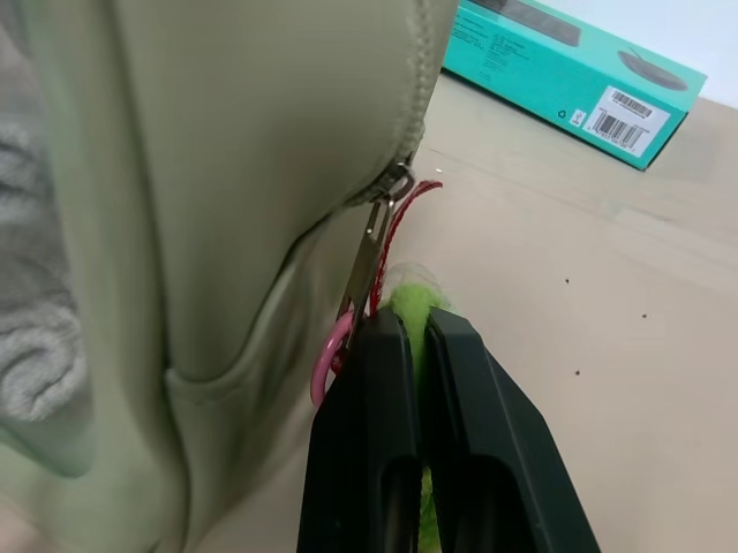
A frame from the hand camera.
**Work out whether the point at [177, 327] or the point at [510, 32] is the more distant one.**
The point at [510, 32]

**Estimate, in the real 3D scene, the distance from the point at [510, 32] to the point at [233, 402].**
34.3 centimeters

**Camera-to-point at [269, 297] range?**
7.6 centimeters

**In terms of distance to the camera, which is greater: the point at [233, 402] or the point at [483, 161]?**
The point at [483, 161]

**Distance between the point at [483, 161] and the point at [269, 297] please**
24.1 centimeters

